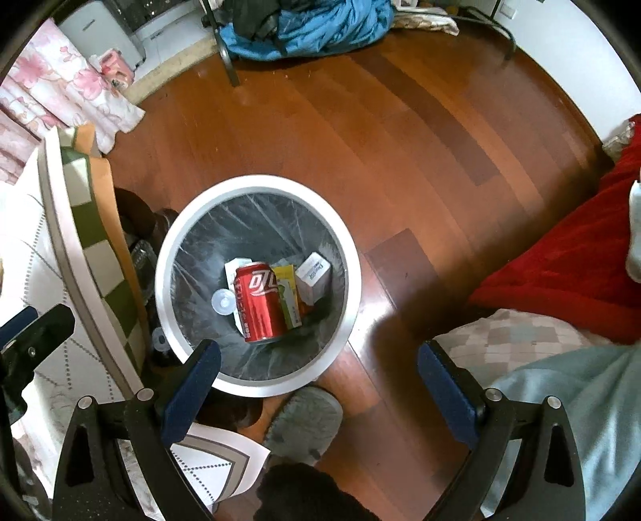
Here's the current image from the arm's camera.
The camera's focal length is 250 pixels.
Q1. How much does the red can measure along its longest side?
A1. 10.6 centimetres

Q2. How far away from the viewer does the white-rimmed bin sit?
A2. 33.5 centimetres

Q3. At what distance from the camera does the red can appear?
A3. 32.4 centimetres

